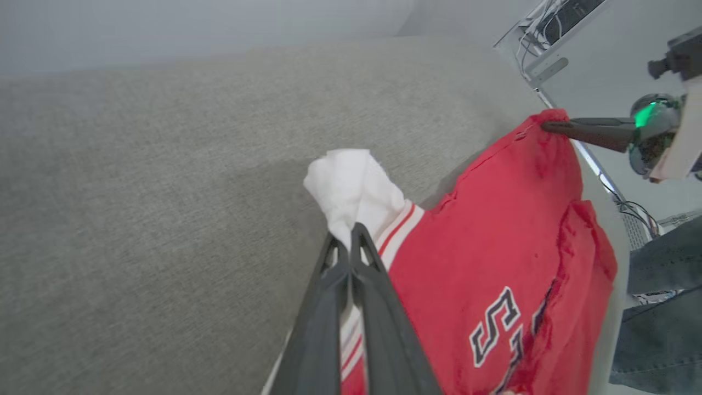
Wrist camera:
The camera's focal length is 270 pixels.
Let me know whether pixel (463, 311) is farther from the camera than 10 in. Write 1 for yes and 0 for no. 0
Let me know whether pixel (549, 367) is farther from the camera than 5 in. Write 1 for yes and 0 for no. 1
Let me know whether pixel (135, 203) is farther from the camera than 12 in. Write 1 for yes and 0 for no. 0
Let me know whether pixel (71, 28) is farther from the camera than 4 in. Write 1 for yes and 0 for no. 1
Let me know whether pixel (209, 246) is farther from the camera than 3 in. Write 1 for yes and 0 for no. 1
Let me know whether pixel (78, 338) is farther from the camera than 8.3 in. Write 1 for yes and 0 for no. 0
